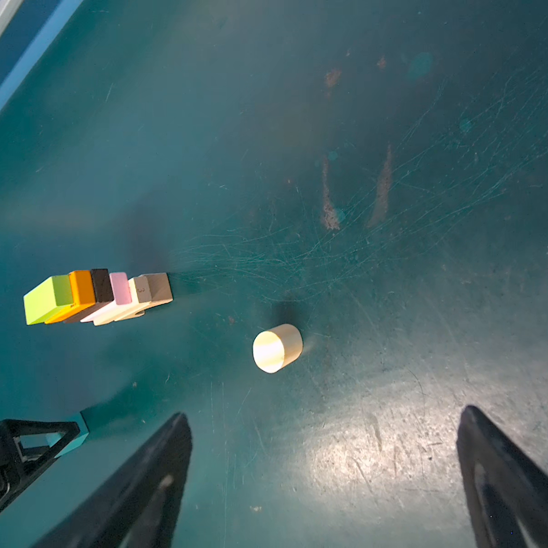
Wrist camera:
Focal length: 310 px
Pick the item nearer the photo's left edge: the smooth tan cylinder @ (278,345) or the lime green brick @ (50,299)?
the lime green brick
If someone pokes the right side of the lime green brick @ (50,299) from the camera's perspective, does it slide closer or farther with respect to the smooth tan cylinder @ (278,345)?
farther
